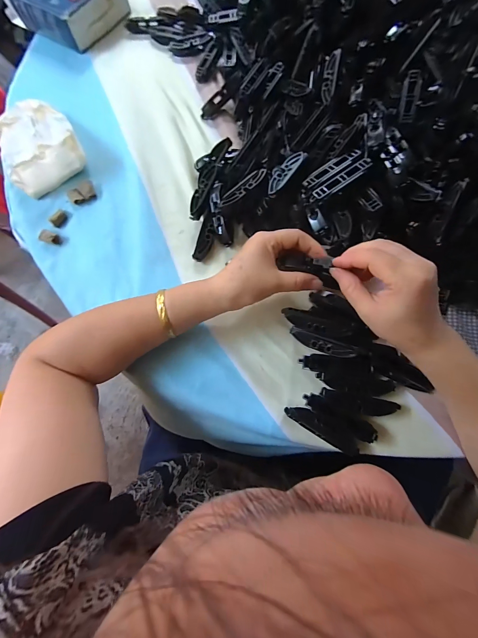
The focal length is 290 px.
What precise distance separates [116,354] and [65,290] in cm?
15.1

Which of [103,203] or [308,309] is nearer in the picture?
[308,309]

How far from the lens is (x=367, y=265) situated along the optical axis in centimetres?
24.8

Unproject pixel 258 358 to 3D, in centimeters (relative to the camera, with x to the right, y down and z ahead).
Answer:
(2.2, 4.6, 33.3)

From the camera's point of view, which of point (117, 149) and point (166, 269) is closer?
point (166, 269)

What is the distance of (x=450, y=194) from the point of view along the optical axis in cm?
33.2

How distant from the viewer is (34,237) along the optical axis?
1.330ft

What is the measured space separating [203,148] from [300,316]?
30.3 centimetres

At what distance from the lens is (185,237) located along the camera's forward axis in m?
0.387

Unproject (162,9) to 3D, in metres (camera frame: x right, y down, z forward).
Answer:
(-0.141, -0.571, 0.532)

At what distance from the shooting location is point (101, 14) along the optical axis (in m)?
0.498

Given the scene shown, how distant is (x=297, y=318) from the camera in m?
0.322

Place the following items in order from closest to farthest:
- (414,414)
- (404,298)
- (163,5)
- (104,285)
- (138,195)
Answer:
1. (404,298)
2. (414,414)
3. (104,285)
4. (138,195)
5. (163,5)

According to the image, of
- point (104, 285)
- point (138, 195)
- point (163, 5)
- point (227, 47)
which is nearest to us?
point (104, 285)

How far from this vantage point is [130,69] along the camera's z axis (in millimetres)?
489

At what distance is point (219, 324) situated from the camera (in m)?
0.342

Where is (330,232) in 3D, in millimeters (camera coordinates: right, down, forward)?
(106, -100, 333)

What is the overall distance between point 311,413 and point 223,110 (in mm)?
466

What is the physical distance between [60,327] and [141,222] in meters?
0.179

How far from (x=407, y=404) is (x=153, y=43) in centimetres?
70.2

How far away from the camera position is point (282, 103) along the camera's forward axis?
15.71 inches

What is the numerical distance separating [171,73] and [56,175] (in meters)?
0.267

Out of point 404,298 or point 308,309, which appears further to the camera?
point 308,309
